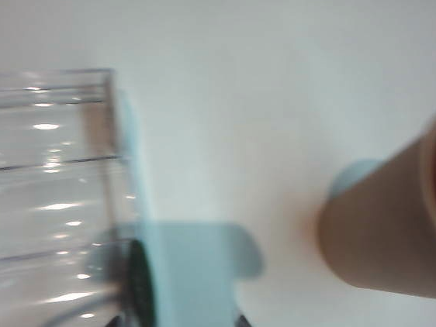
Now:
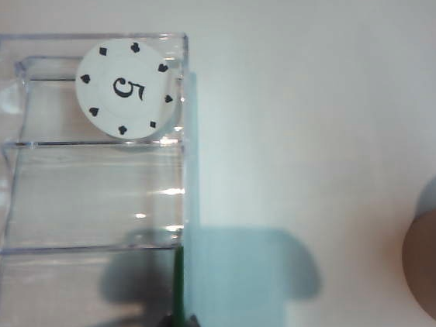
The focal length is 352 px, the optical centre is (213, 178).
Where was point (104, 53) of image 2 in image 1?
moved
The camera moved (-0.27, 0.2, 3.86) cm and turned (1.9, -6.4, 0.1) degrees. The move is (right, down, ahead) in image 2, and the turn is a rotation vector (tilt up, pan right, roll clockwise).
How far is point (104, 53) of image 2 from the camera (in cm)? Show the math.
In image 1: it moved, so can't triangulate
Estimated depth ≈ 14.1 cm
